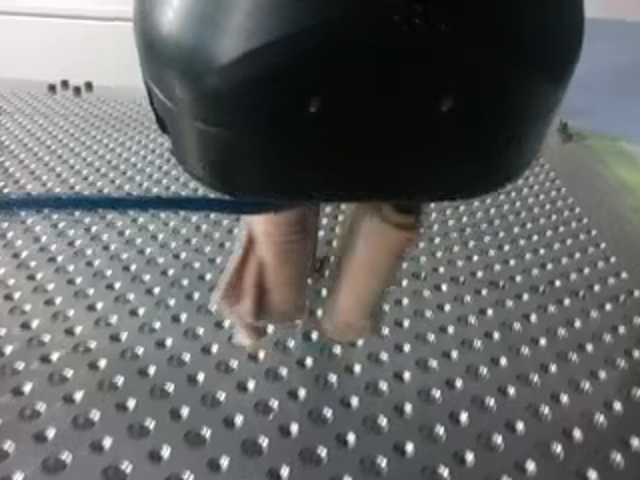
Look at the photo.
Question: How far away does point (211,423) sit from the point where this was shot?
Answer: around 213 mm

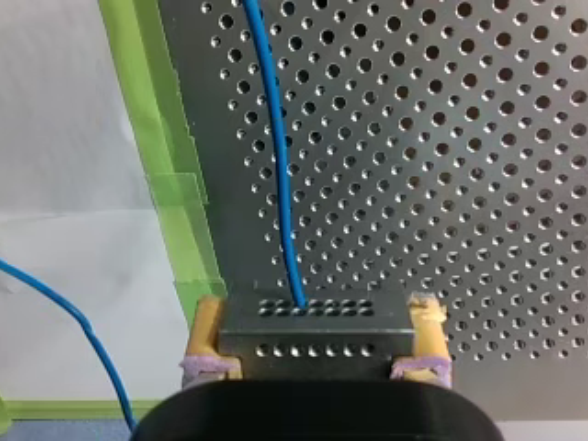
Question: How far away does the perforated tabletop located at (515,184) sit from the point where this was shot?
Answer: around 355 mm

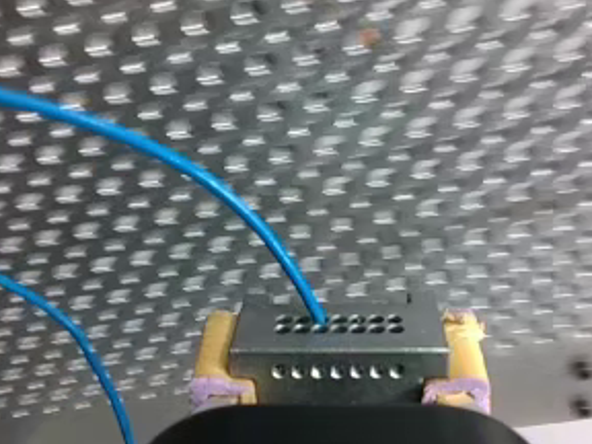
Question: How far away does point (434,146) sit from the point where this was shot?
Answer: around 257 mm

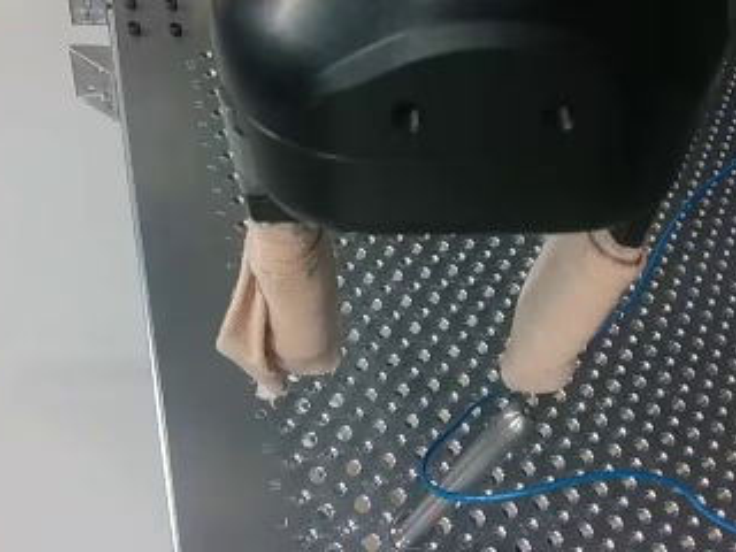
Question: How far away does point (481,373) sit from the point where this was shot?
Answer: around 428 mm

